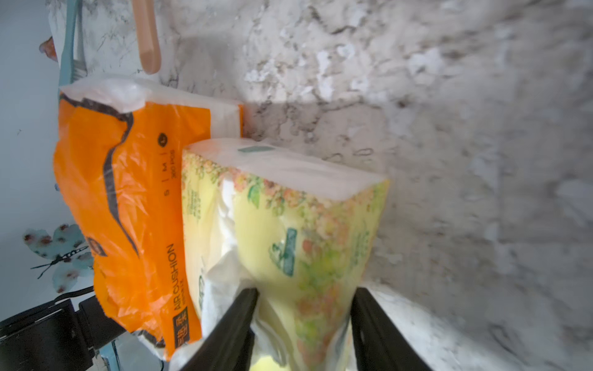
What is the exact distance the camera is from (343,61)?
0.096 metres

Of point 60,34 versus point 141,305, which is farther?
point 60,34

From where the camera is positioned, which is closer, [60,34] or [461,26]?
[461,26]

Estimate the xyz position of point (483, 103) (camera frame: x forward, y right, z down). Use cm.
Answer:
(7.3, 6.5, -2.7)

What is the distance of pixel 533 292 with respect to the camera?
0.075 metres

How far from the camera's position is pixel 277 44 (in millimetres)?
114

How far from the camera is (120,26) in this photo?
0.210 m

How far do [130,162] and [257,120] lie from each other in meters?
0.070

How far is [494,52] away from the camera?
6.9cm

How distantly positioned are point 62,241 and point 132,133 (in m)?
0.585

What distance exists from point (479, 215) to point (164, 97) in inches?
5.54

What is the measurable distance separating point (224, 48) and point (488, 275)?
17.9 cm

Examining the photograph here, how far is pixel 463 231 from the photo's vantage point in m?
0.083

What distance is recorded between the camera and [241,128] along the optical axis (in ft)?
0.431

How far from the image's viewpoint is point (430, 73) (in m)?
0.079

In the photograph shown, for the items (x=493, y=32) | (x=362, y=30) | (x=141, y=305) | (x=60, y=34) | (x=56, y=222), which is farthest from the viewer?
(x=56, y=222)

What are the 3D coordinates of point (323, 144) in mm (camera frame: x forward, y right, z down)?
(110, 14, -20)
